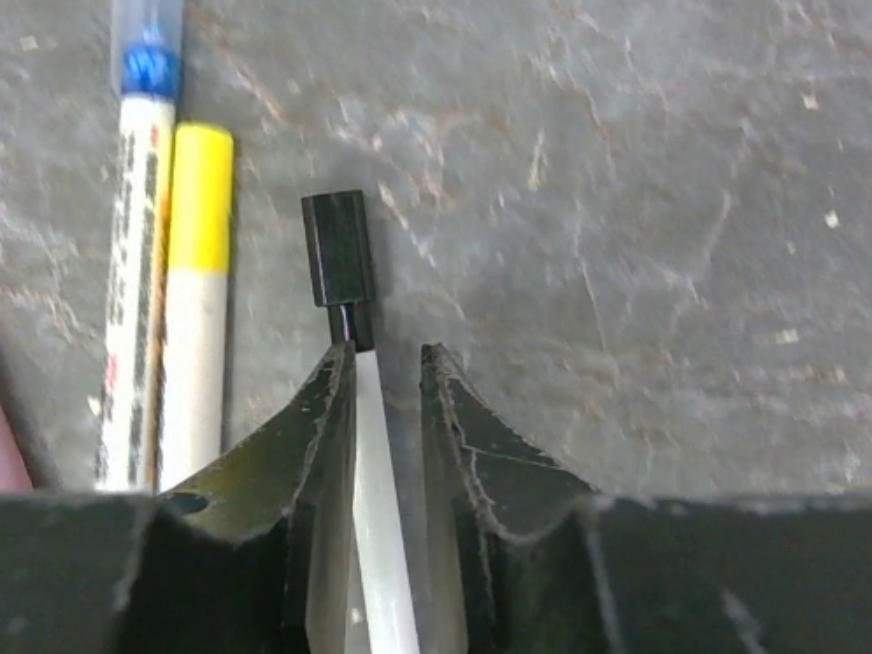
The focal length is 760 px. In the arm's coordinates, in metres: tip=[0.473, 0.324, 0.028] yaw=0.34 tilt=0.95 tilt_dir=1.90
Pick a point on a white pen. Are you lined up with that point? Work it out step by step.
White pen: pixel (337, 235)
Spot straight below the gripper: (389, 355)
Offset right in the picture ≈ -0.010 m
Offset up in the picture ≈ 0.025 m
Picture right, in the arm's axes = (cos(yaw), sin(yaw)) = (cos(0.34), sin(0.34)) = (0.943, 0.333)
Picture up, in the arm's axes = (-sin(yaw), cos(yaw)) = (-0.333, 0.943)
Move = offset right * picture right + offset up * picture up = -0.010 * (0.943, 0.333) + 0.025 * (-0.333, 0.943) = (-0.018, 0.020) m
Goal = tip + move = (0.473, 0.324) + (-0.018, 0.020) = (0.455, 0.344) m
Distance to move = sqrt((-0.018)^2 + 0.020^2) = 0.027 m
Lined up (within 0.02 m)? 0.027 >= 0.02, so no
